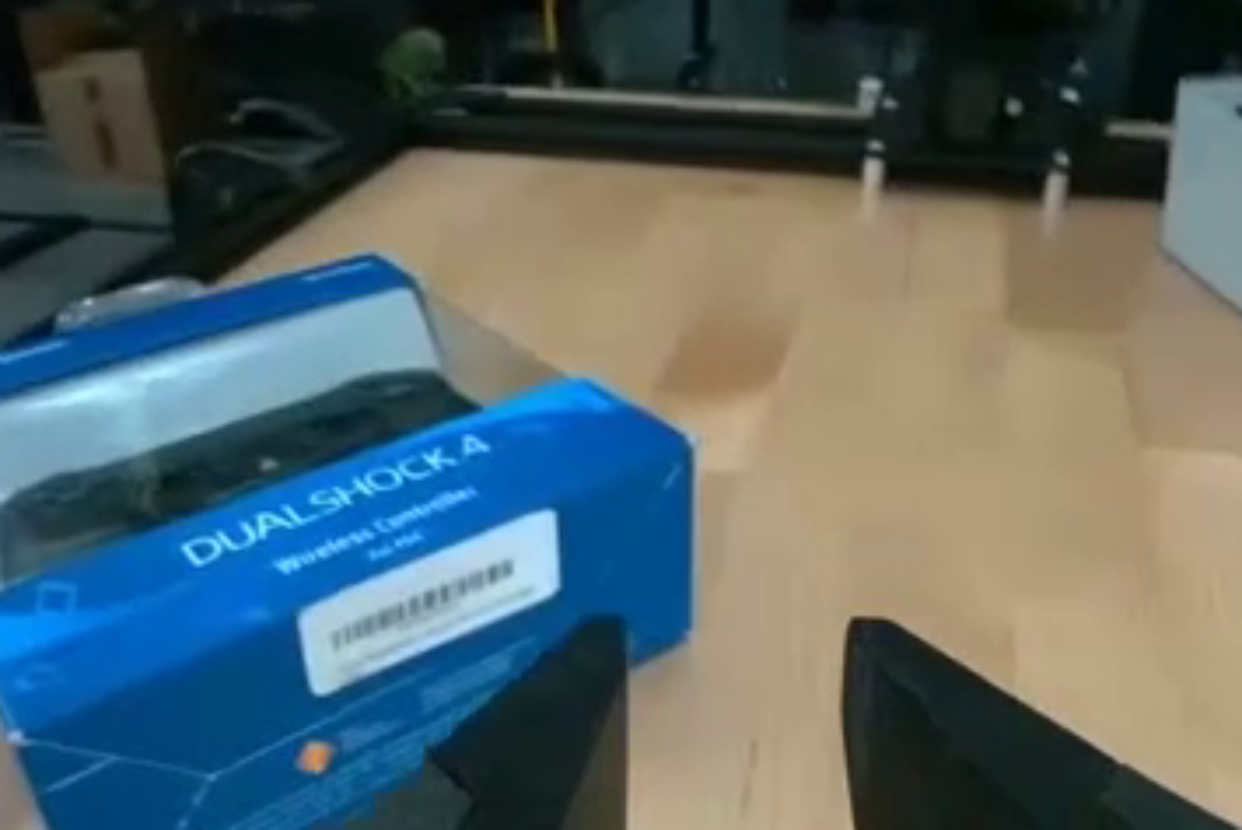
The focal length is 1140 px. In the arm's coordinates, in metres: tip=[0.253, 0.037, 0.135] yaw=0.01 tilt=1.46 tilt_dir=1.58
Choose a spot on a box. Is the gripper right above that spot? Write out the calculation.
Box: at (236, 642)
Spot straight below the gripper: below the picture
Gap right in the picture ≈ -0.091 m
Gap up in the picture ≈ 0.106 m
Picture right, in the arm's axes = (cos(yaw), sin(yaw)) = (cos(0.01), sin(0.01)) = (1.000, 0.010)
Picture up, in the arm's axes = (-sin(yaw), cos(yaw)) = (-0.010, 1.000)
Move = gap right * picture right + gap up * picture up = -0.091 * (1.000, 0.010) + 0.106 * (-0.010, 1.000) = (-0.092, 0.105) m
New position = tip + move = (0.253, 0.037) + (-0.092, 0.105) = (0.161, 0.142) m
Length of the move = sqrt((-0.092)^2 + 0.105^2) = 0.140 m
Lined up (within 0.02 m)? 0.140 >= 0.02, so no
